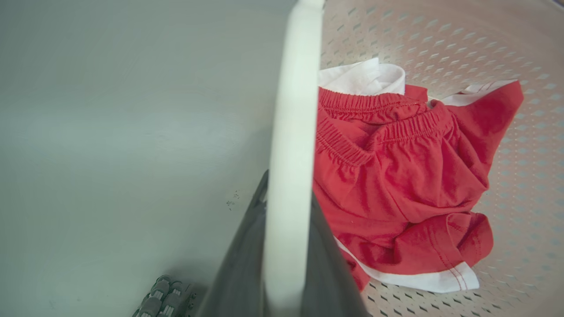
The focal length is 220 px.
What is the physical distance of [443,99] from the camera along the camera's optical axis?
0.771 ft

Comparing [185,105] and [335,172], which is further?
[185,105]

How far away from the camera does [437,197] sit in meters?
0.179

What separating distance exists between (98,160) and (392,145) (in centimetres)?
25.9

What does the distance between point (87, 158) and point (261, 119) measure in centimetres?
16.3

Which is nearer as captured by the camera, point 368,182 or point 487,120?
point 368,182

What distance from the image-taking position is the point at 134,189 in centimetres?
19.3

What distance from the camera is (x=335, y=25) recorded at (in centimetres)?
14.6

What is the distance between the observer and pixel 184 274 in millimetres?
205

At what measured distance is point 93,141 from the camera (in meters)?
0.184

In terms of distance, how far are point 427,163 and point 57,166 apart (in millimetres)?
318

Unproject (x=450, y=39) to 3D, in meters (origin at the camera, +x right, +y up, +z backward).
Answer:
(0.129, 0.100, -0.157)

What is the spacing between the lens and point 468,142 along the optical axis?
20.2 centimetres

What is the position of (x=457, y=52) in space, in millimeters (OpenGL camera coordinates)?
(145, 98, -170)

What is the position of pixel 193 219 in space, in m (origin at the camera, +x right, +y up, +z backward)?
(-0.086, -0.049, -0.206)

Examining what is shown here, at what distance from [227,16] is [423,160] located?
0.227 metres

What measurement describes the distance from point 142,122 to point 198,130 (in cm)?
4.9

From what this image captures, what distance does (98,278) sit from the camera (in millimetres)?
187

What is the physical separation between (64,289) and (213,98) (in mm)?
223

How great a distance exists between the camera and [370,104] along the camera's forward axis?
185 millimetres
